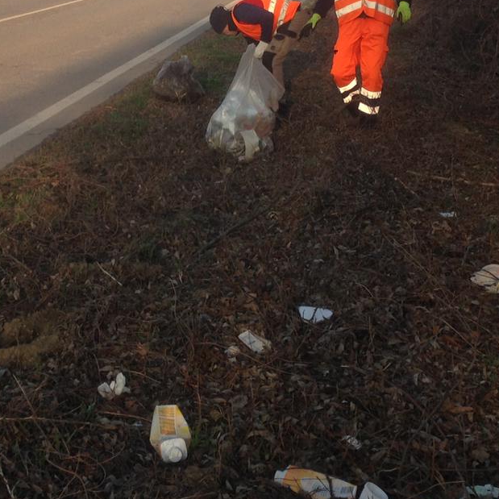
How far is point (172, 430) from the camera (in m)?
3.12
